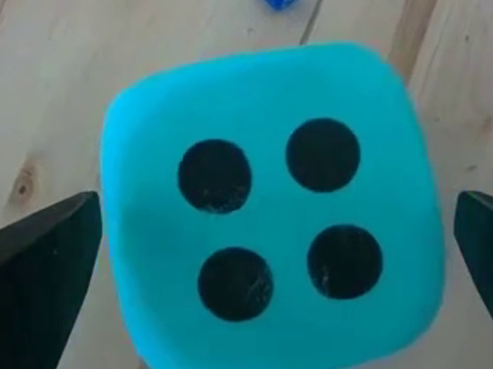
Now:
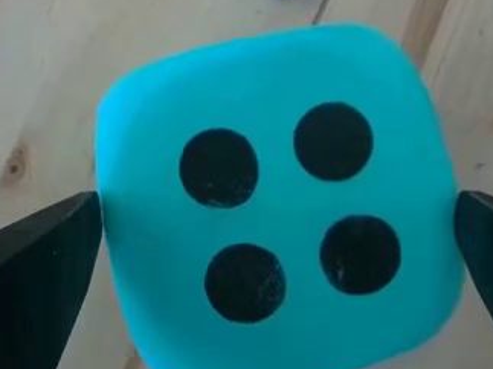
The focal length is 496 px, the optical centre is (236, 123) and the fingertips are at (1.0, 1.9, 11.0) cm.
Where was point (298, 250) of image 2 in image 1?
[286, 255]
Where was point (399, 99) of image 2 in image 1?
[385, 115]
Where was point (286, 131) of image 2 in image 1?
[278, 144]
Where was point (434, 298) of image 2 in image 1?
[414, 304]
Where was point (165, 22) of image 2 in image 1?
[161, 42]
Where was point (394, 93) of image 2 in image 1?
[381, 110]
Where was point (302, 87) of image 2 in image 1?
[295, 102]
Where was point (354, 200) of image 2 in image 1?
[341, 210]
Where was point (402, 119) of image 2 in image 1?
[388, 134]
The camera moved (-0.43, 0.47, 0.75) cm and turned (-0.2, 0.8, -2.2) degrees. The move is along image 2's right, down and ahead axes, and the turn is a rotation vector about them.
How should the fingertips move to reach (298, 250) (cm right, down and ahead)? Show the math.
Match in image 1: (286, 255)
Lens distortion: small
With the camera's turn undone = (286, 255) rotated by (0.2, -0.8, 2.2) degrees = (274, 255)
Shift in x = 274 - 298 = -24 px
Pixels from centre = 274 - 236 = 38 px
Depth = (focal length * move right - pixels from centre * move ahead) / shift = (496 * (-0.43) - 38 * 0.75) / (-24) = (-213.28 - 28.5) / (-24) = -241.78 / (-24) = 10.1 cm
Right of the camera = (x - centre x) * depth / focal length = (298 - 236) * 10.1 / 496 = 1.3 cm
Down from the camera = (y - centre y) * depth / focal length = (250 - 123) * 10.1 / 496 = 2.6 cm
From the fingertips = (right, down, depth) - fingertips = (1.3, 2.6, 10.1) - (1.0, 1.9, 11.0) = (0.3, 0.7, -0.9) cm
Between the fingers? yes
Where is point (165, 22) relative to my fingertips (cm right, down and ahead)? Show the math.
Match in image 1: (161, 42)
Lens distortion: small
With the camera's turn undone = (161, 42) rotated by (0.2, -0.8, 2.2) degrees = (157, 37)
Shift in y = 37 - 22 = 15 px
Pixels from centre = 37 - 123 = -86 px
Depth = (focal length * move down - pixels from centre * move ahead) / shift = (496 * 0.47 - (-86) * 0.75) / 15 = (233.12 - (-64.5)) / 15 = 297.62 / 15 = 19.8 cm
Right of the camera = (x - centre x) * depth / focal length = (165 - 236) * 19.8 / 496 = -2.8 cm
Down from the camera = (y - centre y) * depth / focal length = (22 - 123) * 19.8 / 496 = -4.0 cm
From the fingertips = (right, down, depth) - fingertips = (-2.8, -4.0, 19.8) - (1.0, 1.9, 11.0) = (-3.8, -5.9, 8.8) cm
Between the fingers? no
